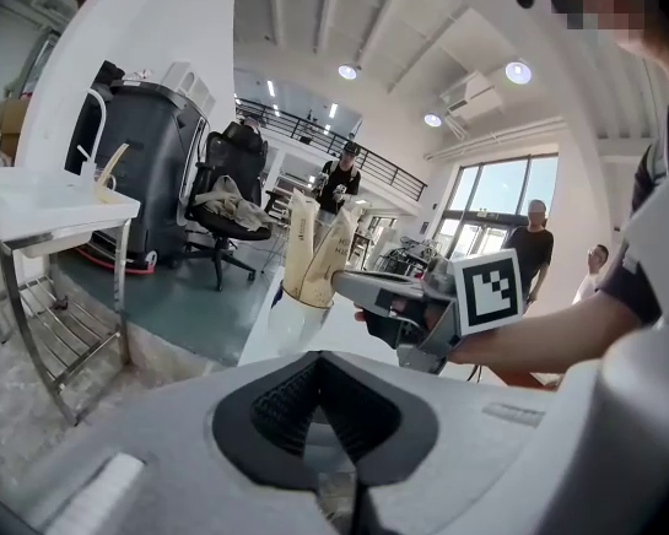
What is the direct line distance between the cup at (285, 325) and point (281, 136)? In m, please. Answer "N/A" if you can't see it.

Roughly 6.41 metres.

Where in the image do you see any packs, and how far from the camera (in m)? Answer "N/A" if you can't see it.

(319, 257), 0.22 metres

